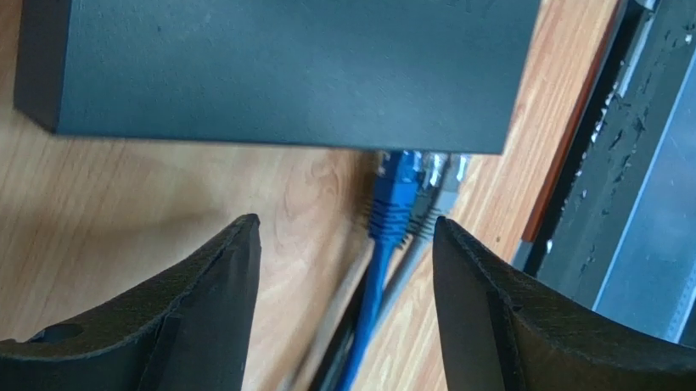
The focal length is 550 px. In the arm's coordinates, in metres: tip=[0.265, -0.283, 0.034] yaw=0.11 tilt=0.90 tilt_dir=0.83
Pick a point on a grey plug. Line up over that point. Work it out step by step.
Grey plug: at (446, 196)
Going straight down, the gripper lands at: (281, 204)
Gap right in the image ≈ 0.066 m
Gap up in the image ≈ -0.011 m
Image right, in the arm's axes = (cos(yaw), sin(yaw)) = (cos(0.11), sin(0.11)) = (0.994, 0.110)
Image up, in the arm's axes = (-sin(yaw), cos(yaw)) = (-0.110, 0.994)
Move = gap right * image right + gap up * image up = 0.066 * (0.994, 0.110) + (-0.011) * (-0.110, 0.994) = (0.067, -0.004) m
New position = tip + move = (0.265, -0.283) + (0.067, -0.004) = (0.332, -0.287) m
Length of the move = sqrt(0.067^2 + (-0.004)^2) = 0.067 m
Lined up to begin with (within 0.02 m)? 0.067 >= 0.02, so no
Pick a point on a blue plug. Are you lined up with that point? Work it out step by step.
Blue plug: at (390, 201)
Going straight down, the gripper lands at: (281, 204)
Gap right in the image ≈ 0.032 m
Gap up in the image ≈ -0.004 m
Image right, in the arm's axes = (cos(yaw), sin(yaw)) = (cos(0.11), sin(0.11)) = (0.994, 0.110)
Image up, in the arm's axes = (-sin(yaw), cos(yaw)) = (-0.110, 0.994)
Move = gap right * image right + gap up * image up = 0.032 * (0.994, 0.110) + (-0.004) * (-0.110, 0.994) = (0.032, 0.000) m
New position = tip + move = (0.265, -0.283) + (0.032, 0.000) = (0.297, -0.283) m
Length of the move = sqrt(0.032^2 + 0.000^2) = 0.032 m
Lined up (within 0.02 m)? 0.032 >= 0.02, so no
